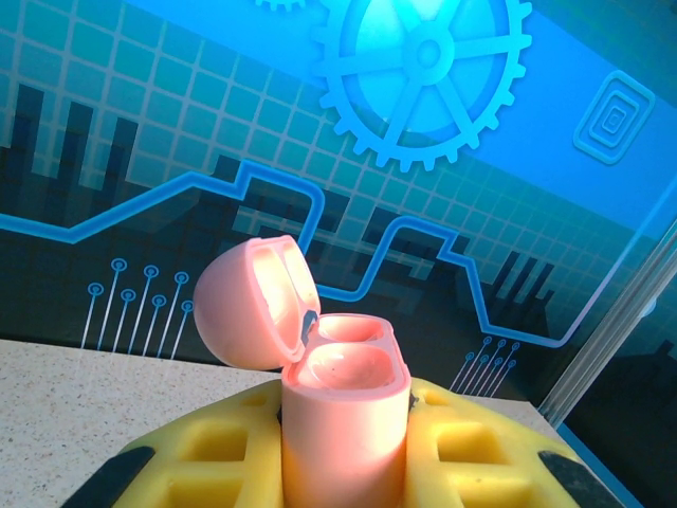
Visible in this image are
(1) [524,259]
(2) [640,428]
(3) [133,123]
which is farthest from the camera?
(2) [640,428]

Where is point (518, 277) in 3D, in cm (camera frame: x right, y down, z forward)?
(31.0, 4.2, 70.5)

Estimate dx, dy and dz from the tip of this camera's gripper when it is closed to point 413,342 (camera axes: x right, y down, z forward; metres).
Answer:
(0.125, 0.116, 0.603)

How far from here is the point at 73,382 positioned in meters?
0.469

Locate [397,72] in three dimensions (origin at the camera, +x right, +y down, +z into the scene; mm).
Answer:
(71, -219, 496)

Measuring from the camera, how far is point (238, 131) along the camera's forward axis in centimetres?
47.2

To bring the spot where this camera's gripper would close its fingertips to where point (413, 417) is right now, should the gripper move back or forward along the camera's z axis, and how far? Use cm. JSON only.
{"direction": "back", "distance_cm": 1.9}

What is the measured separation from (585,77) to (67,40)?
2.083 ft

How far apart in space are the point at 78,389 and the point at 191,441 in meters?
0.498

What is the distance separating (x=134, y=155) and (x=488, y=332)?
0.626 meters

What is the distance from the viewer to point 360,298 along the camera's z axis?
625mm

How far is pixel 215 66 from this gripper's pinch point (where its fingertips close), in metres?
0.436

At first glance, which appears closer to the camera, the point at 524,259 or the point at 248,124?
the point at 248,124

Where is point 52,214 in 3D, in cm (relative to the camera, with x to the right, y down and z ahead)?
(-31.6, -4.3, 45.0)

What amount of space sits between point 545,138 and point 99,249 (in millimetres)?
616

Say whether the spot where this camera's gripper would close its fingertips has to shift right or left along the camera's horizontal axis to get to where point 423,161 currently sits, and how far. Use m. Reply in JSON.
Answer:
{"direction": "right", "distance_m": 0.114}

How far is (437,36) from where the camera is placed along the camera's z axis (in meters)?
0.491

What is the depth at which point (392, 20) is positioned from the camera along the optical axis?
0.469m

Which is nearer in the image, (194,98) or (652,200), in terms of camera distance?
(194,98)

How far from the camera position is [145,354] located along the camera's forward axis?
55.5 cm

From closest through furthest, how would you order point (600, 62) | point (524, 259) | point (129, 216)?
1. point (129, 216)
2. point (600, 62)
3. point (524, 259)

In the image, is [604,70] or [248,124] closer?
[248,124]

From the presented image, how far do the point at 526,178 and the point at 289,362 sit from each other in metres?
0.633

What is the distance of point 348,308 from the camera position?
0.625 metres

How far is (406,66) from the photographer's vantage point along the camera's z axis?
0.496 metres

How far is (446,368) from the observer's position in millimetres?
750

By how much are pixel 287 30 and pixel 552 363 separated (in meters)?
0.785
